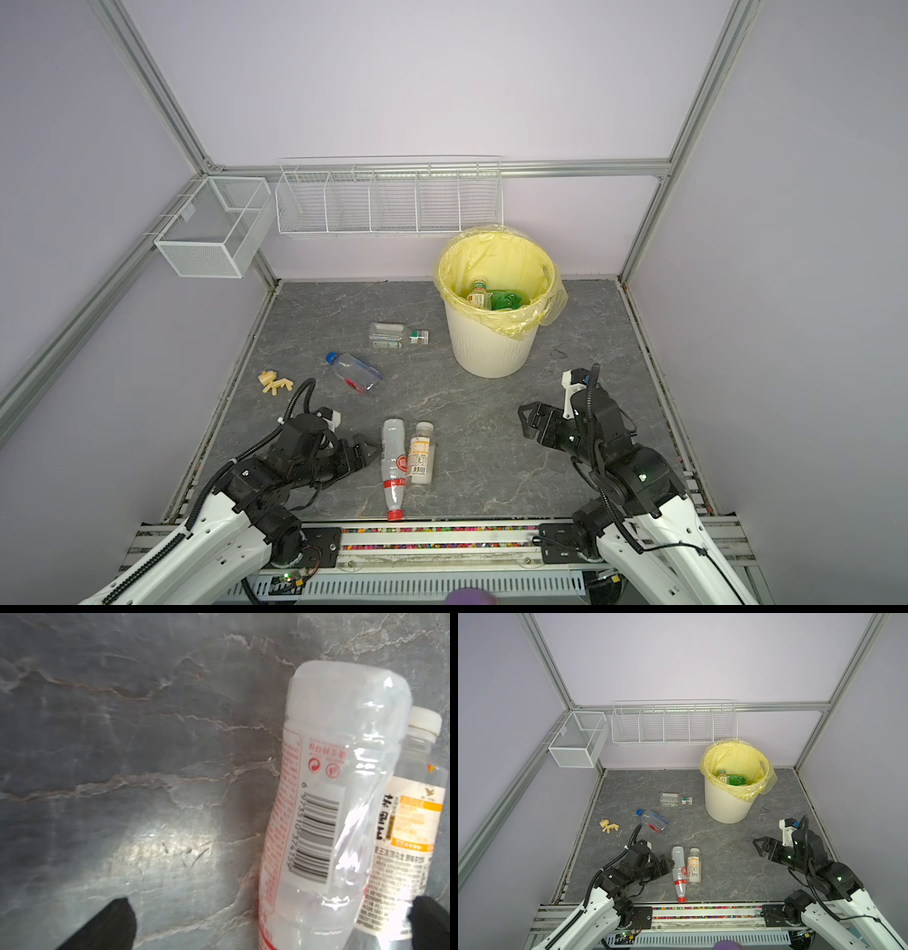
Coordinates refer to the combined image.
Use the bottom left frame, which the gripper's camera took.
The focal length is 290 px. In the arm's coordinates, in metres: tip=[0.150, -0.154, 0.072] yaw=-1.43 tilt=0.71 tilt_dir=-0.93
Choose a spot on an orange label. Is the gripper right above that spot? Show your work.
Orange label: at (407, 826)
Where the gripper would land: (185, 845)
Error right in the picture ≈ 0.107 m
Error up in the picture ≈ 0.001 m
Picture right, in the arm's axes = (cos(yaw), sin(yaw)) = (cos(-1.43), sin(-1.43)) = (0.140, -0.990)
Picture up, in the arm's axes = (-sin(yaw), cos(yaw)) = (0.990, 0.140)
Move = error right × picture right + error up × picture up = 0.107 × (0.140, -0.990) + 0.001 × (0.990, 0.140) = (0.016, -0.106) m
New position = tip + move = (0.150, -0.154) + (0.016, -0.106) = (0.166, -0.260) m
Distance to move = √(0.016² + (-0.106)²) = 0.107 m
Lined up (within 0.02 m)? 0.107 ≥ 0.02, so no
